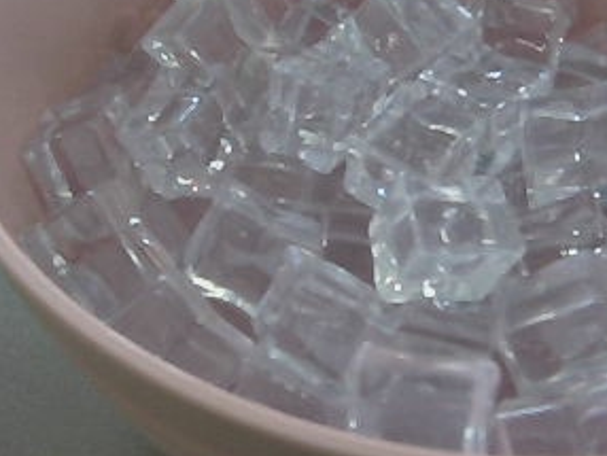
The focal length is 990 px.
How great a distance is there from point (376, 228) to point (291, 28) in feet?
0.224

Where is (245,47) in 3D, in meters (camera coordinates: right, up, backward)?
(-0.013, 0.042, -0.226)

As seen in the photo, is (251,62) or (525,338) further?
(251,62)

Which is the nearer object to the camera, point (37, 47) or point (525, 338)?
point (525, 338)

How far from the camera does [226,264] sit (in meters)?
0.184

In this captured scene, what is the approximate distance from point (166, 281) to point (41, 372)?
0.269 ft

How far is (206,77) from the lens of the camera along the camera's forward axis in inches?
8.64

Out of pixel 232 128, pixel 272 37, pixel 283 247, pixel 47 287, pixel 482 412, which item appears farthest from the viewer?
pixel 272 37

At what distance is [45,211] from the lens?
205 millimetres

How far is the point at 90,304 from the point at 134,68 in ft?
0.214

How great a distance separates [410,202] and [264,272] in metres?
0.031

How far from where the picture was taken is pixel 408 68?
21.6 centimetres

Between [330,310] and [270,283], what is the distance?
0.043ft

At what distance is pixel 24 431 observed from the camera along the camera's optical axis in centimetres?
23.6

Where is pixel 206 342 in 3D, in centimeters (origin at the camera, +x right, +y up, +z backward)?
(-1.7, -2.0, -17.6)

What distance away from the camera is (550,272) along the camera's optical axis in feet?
0.587

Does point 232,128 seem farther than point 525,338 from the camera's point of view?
Yes

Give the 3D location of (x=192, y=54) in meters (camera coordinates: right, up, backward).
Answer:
(-0.025, 0.039, -0.222)

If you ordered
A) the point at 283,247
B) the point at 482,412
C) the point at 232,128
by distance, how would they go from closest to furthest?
the point at 482,412 → the point at 283,247 → the point at 232,128

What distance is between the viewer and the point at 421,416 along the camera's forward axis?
160 mm

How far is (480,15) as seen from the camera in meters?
0.235

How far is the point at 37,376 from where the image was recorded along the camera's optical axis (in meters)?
0.247

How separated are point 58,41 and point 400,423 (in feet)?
0.387
